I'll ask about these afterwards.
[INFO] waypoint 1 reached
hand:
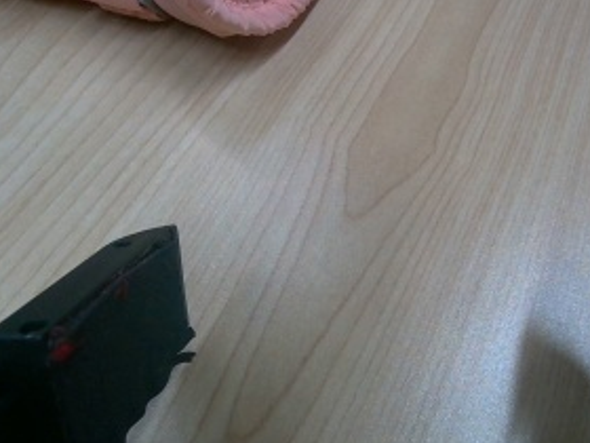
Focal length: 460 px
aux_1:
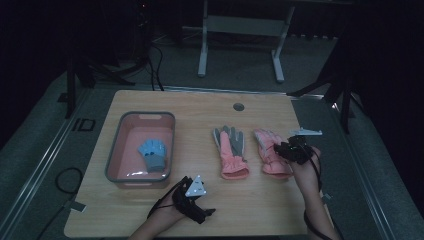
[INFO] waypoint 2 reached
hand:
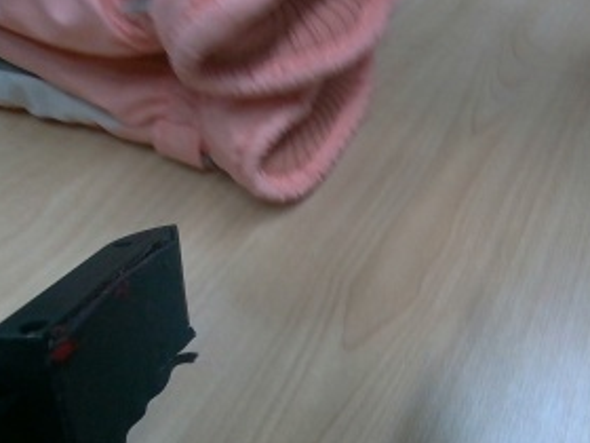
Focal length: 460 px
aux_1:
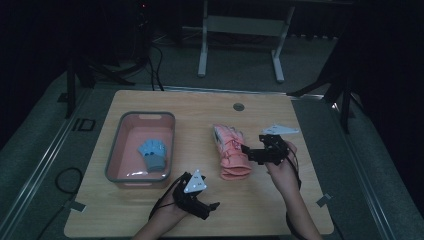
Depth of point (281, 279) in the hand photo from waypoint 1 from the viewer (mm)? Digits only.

111

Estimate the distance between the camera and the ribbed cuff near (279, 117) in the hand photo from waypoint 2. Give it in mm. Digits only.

171

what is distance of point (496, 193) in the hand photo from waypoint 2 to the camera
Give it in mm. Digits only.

190

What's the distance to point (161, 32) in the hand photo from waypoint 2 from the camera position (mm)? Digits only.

156

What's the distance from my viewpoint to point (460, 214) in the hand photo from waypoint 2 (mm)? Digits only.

184

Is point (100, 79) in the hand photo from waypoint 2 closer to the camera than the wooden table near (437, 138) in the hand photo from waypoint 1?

no

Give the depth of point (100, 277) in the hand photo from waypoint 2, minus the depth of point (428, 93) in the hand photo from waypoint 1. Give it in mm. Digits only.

-68

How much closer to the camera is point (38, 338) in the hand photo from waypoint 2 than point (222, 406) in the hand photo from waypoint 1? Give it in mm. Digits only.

38

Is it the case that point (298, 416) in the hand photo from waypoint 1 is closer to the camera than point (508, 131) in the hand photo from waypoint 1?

yes

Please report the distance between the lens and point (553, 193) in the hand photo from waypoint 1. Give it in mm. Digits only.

117

